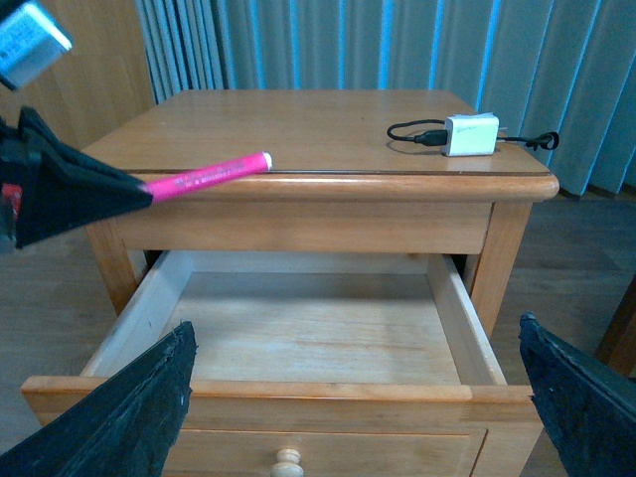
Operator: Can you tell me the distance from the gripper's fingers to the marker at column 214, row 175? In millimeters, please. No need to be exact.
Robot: 196 millimeters
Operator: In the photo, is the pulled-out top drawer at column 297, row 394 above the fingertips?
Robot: no
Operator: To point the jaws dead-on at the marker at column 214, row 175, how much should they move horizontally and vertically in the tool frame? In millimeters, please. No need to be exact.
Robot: 79 millimeters to the left / 24 millimeters down
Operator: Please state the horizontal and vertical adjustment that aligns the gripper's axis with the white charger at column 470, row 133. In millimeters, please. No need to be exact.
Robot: 142 millimeters to the right / 32 millimeters down
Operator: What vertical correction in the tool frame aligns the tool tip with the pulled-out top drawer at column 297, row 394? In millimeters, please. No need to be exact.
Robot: 156 millimeters down
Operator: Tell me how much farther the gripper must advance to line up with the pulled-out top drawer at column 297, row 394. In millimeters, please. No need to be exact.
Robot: 107 millimeters
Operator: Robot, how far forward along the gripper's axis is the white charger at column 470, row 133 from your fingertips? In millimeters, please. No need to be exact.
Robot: 318 millimeters
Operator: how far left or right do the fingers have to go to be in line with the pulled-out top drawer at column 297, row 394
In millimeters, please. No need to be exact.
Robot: 23 millimeters to the left
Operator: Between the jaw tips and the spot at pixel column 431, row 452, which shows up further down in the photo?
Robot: the spot at pixel column 431, row 452
